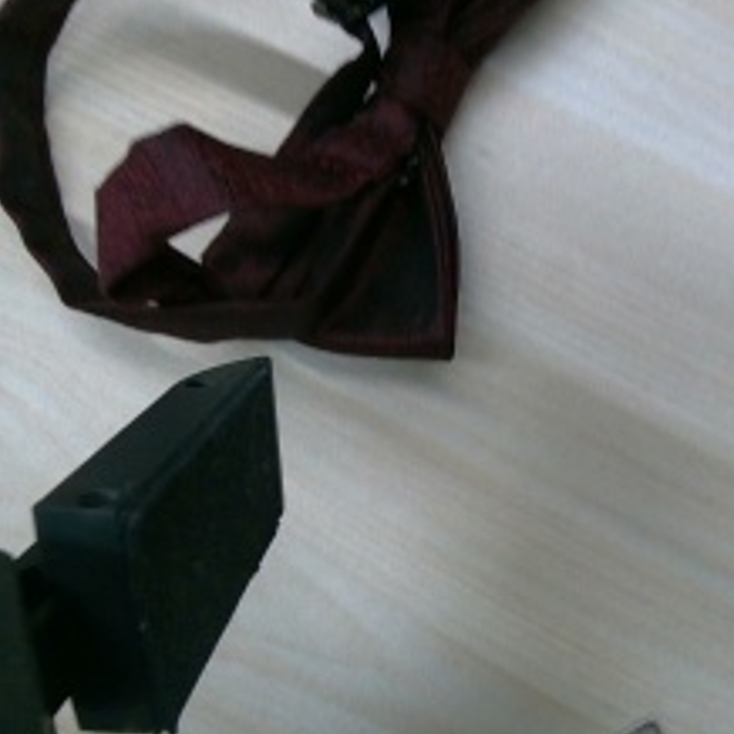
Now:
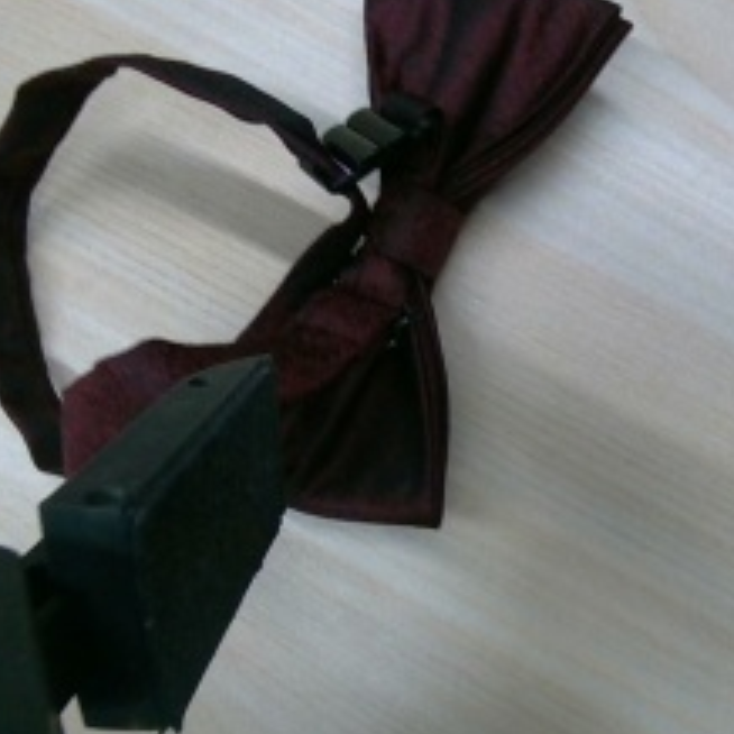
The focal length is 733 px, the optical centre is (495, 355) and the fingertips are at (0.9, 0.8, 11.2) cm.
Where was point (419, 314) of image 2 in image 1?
[429, 158]
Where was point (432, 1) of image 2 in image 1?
out of view
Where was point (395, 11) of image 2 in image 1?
out of view
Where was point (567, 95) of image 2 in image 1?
out of view
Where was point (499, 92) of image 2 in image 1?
out of view
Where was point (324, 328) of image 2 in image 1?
[341, 156]
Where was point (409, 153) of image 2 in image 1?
out of view
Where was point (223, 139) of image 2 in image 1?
[234, 4]
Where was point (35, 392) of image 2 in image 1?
[58, 240]
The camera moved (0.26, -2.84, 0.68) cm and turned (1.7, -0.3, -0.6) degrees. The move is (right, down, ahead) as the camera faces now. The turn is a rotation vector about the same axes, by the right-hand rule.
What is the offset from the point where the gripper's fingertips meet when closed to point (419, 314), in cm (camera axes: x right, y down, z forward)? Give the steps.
Same point in image 1: (429, 158)
Lens distortion: small
With the camera's turn undone = (429, 158) rotated by (-1.7, 0.3, 0.6) degrees = (435, 181)
Disparity in y = 181 - 314 = -133 px
Pixels from centre = 181 - 355 = -174 px
Depth = (focal length × move down - pixels from centre × move ahead) / disparity = (733 × (-2.84) - (-174) × 0.68) / (-133) = (-2081.72 - (-118.32)) / (-133) = -1963.4 / (-133) = 14.8 cm
Right of the camera = (x - centre x) × depth / focal length = (419 - 495) × 14.8 / 733 = -1.5 cm
Down from the camera = (y - centre y) × depth / focal length = (314 - 355) × 14.8 / 733 = -0.8 cm
From the fingertips = (right, down, depth) - fingertips = (-1.5, -0.8, 14.8) - (0.9, 0.8, 11.2) = (-2.4, -1.6, 3.6) cm
Between the fingers? no
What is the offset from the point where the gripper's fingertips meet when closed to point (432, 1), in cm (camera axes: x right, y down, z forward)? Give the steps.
Same point in image 1: out of view, so can't triangulate
Estimated depth ≈ 15.8 cm
Right of the camera = (x - centre x) × depth / focal length = (432 - 495) × 15.8 / 733 = -1.4 cm
Down from the camera = (y - centre y) × depth / focal length = (1 - 355) × 15.8 / 733 = -7.6 cm
From the fingertips = (right, down, depth) - fingertips = (-1.4, -7.6, 15.8) - (0.9, 0.8, 11.2) = (-2.3, -8.4, 4.6) cm
Between the fingers? no
